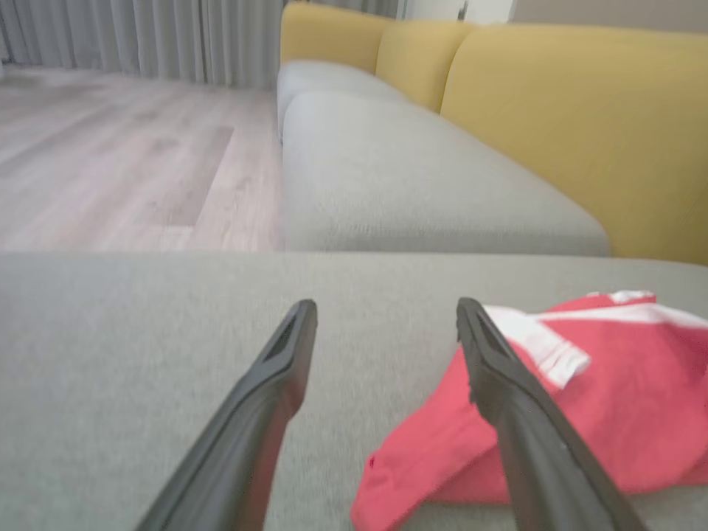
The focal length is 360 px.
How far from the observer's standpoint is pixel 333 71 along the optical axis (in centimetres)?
194.9

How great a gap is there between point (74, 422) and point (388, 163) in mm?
585

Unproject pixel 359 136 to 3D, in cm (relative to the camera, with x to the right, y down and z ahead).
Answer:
(1.4, -28.3, 80.1)

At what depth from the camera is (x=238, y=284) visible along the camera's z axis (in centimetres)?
29.1

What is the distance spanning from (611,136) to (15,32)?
404.5 centimetres

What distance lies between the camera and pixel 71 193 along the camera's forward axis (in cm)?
121.7

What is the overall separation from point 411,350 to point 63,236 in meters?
1.13

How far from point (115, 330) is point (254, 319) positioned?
8.4 cm

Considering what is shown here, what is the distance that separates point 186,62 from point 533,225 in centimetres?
343.2

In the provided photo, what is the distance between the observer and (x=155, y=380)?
20.3 cm

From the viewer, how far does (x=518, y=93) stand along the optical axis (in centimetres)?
97.7

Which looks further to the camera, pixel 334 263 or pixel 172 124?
pixel 172 124

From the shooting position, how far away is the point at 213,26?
9.878 ft

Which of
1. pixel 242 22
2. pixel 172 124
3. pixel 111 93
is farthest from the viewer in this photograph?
pixel 242 22

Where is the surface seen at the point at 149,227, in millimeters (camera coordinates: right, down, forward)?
(-594, -110, 1100)

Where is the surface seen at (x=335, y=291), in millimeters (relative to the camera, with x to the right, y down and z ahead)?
(-15, 21, 294)

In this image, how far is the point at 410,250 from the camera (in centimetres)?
52.2

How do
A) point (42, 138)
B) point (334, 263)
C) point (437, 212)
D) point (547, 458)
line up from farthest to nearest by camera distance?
1. point (42, 138)
2. point (437, 212)
3. point (334, 263)
4. point (547, 458)

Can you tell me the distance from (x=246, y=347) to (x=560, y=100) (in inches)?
36.30

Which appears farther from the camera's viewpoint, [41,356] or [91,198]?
[91,198]

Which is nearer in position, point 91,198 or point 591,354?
point 591,354

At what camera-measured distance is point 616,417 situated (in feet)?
0.57

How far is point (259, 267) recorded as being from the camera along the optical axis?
1.047ft
